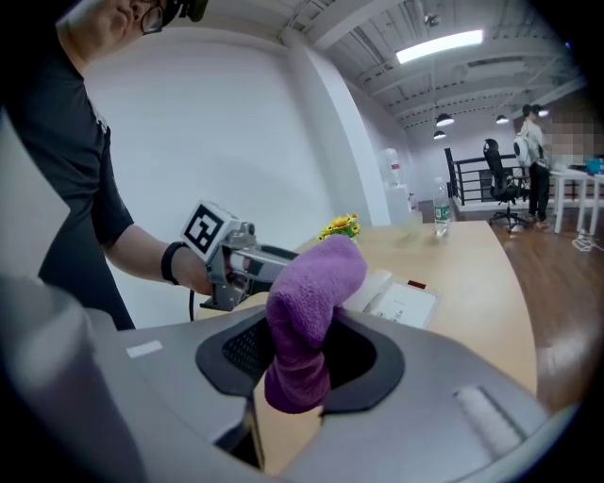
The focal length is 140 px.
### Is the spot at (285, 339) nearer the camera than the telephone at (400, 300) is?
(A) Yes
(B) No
A

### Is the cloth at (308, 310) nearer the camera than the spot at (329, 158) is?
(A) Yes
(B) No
A

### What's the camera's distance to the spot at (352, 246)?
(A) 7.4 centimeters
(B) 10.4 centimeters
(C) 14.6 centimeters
B

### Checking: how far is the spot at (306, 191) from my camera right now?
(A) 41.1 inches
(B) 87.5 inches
A

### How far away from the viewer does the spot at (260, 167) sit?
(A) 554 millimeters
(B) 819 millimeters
B

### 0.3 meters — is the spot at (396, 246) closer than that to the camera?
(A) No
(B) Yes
A

